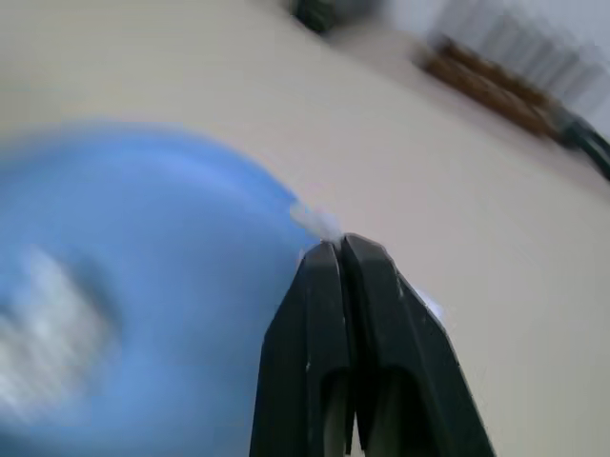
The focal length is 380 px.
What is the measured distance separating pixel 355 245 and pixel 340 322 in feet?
0.075

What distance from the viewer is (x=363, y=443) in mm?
66

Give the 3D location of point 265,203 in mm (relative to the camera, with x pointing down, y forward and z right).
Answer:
(-15, 245, -22)

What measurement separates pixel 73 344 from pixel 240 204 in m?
0.121

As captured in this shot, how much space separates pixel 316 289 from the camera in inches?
2.71

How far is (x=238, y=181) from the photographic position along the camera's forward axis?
24.6 centimetres

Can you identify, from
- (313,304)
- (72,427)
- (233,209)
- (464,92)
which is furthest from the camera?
(464,92)

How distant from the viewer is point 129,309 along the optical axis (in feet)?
0.593

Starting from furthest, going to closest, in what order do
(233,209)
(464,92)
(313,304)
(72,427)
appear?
1. (464,92)
2. (233,209)
3. (72,427)
4. (313,304)

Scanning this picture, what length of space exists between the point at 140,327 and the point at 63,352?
0.105 feet

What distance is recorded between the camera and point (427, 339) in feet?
0.205

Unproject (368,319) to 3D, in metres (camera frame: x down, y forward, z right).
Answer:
(0.016, 0.064, 0.012)

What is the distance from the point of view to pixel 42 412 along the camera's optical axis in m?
0.146

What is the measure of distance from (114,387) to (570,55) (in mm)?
687

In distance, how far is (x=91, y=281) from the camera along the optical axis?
0.183m

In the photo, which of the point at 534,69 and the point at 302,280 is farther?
the point at 534,69

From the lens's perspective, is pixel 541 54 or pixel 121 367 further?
pixel 541 54

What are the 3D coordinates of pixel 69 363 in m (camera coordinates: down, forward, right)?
(0.058, 0.159, -0.099)

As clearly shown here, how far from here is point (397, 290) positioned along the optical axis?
0.224 ft

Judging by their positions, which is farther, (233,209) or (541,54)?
(541,54)

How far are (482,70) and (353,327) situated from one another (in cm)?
61.1

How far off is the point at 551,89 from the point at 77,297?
0.671 metres

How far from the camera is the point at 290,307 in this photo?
69mm
